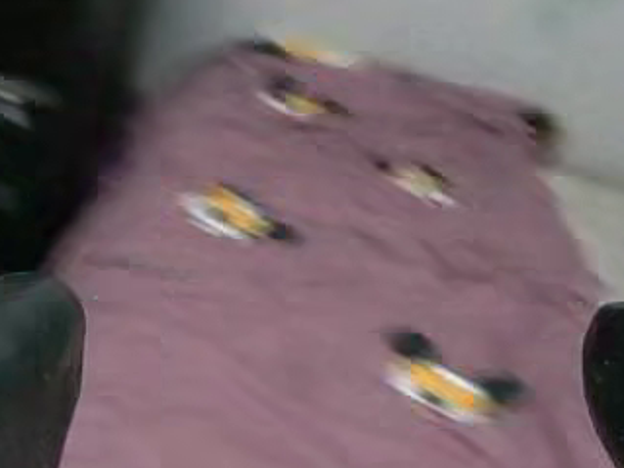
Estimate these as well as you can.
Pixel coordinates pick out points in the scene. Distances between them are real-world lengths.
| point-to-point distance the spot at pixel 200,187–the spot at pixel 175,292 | 22.2 cm |
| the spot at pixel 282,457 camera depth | 60.7 cm |
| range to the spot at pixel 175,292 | 76.3 cm |
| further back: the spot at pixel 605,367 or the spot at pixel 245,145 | the spot at pixel 245,145 |
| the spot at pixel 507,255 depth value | 103.5 cm |
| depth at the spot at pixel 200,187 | 95.4 cm |
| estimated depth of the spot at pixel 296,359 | 72.2 cm |
